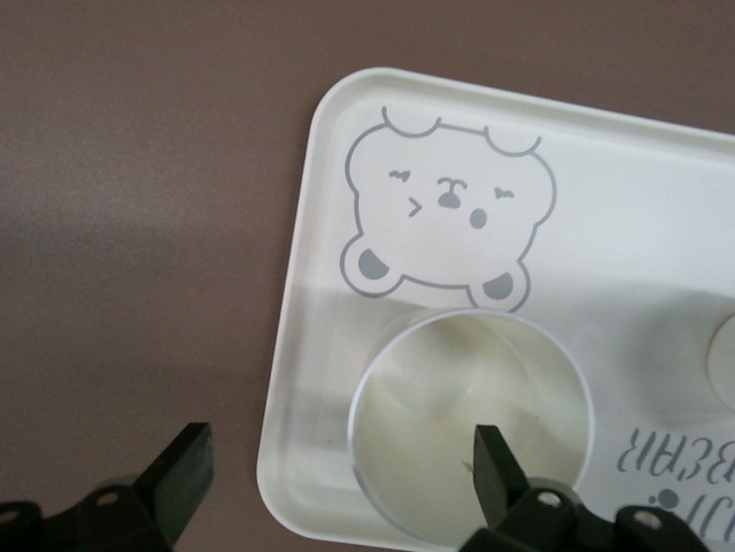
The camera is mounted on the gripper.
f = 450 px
How far off is the surface at (x=369, y=18) from whoever took this picture? Tell me briefly.
About 21.3 centimetres from the camera.
How far would I have to move to get from the surface at (x=121, y=261) to the surface at (x=369, y=18) in a straight line? Tell me briefly.
Around 16.7 centimetres.
camera distance: the surface at (x=544, y=475) less than the surface at (x=121, y=261)?
yep
